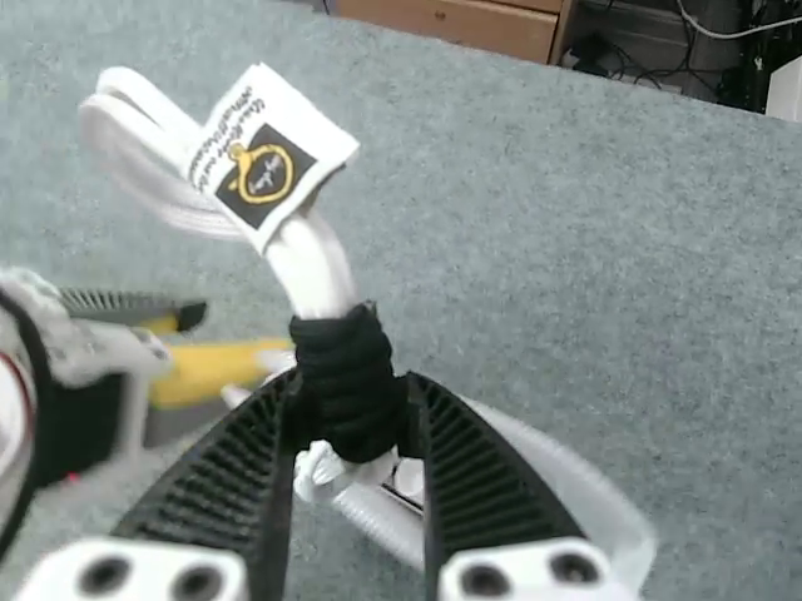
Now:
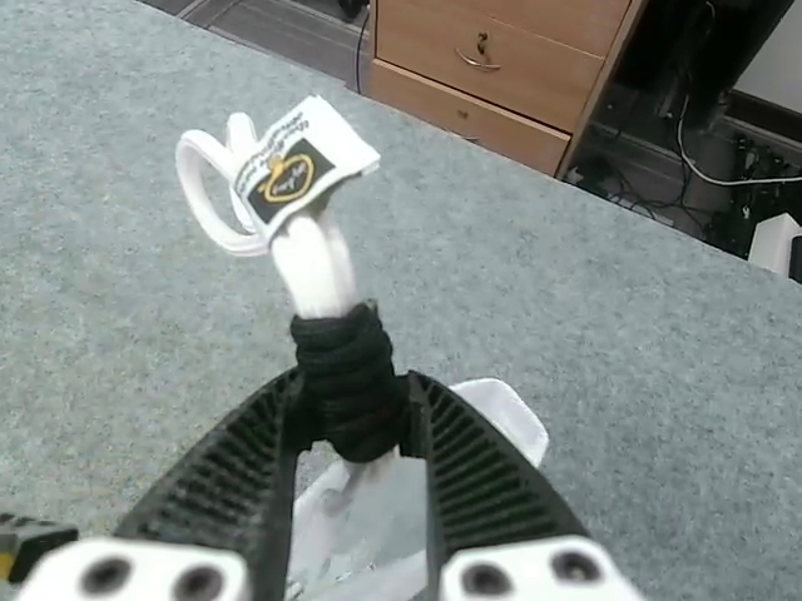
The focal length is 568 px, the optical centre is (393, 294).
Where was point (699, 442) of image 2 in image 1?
[718, 311]
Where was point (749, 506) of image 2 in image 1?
[775, 366]
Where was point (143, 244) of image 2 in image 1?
[124, 212]
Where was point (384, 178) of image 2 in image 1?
[354, 97]
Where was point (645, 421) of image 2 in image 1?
[659, 299]
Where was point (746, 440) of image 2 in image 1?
[766, 300]
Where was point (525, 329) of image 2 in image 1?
[523, 228]
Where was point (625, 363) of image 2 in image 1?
[632, 244]
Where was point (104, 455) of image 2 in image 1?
hidden
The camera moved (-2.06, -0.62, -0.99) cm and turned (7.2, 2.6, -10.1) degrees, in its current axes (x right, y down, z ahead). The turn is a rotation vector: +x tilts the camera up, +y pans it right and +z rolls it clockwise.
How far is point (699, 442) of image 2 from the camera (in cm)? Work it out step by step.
Match in image 1: (718, 311)
Lens distortion: small
With the camera's turn undone = (718, 311) rotated by (-7.2, -2.6, 10.1) degrees = (676, 436)
Disparity in x = 676 − 699 = -23 px
Pixels from centre = 676 − 393 = 283 px
Depth = (focal length × move right − pixels from centre × move ahead) / disparity = (568 × (-2.06) − 283 × (-0.99)) / (-23) = (-1170.08 − (-280.17)) / (-23) = -889.91 / (-23) = 38.7 cm
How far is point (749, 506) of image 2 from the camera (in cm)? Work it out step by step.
Match in image 1: (775, 366)
Lens distortion: small
With the camera's turn undone = (775, 366) rotated by (-7.2, -2.6, 10.1) degrees = (725, 501)
Disparity in x = 725 − 749 = -24 px
Pixels from centre = 725 − 393 = 332 px
Depth = (focal length × move right − pixels from centre × move ahead) / disparity = (568 × (-2.06) − 332 × (-0.99)) / (-24) = (-1170.08 − (-328.68)) / (-24) = -841.4 / (-24) = 35.1 cm
